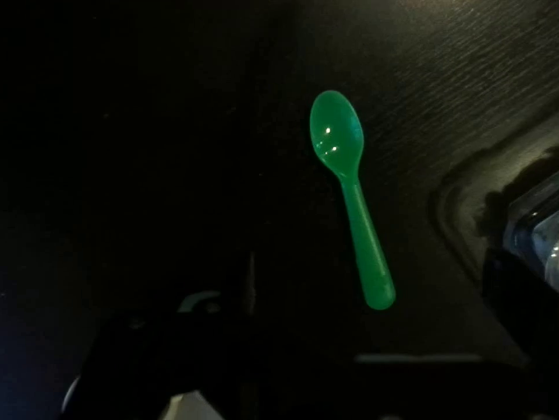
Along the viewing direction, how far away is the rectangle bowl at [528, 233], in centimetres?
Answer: 27.4
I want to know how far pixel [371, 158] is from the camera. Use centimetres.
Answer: 28.6
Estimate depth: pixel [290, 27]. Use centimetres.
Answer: 26.8
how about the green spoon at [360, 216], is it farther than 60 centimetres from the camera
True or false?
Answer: false
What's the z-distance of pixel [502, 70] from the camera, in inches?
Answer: 10.6
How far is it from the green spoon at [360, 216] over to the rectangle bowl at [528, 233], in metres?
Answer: 0.108
